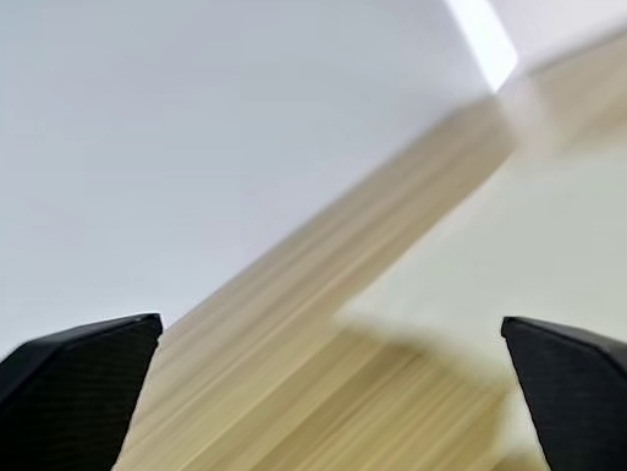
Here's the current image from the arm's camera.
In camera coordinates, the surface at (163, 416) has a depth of 373 mm.
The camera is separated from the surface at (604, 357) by 60 mm.
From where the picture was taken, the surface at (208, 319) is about 577 mm away.
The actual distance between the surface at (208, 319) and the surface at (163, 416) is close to 211 mm.
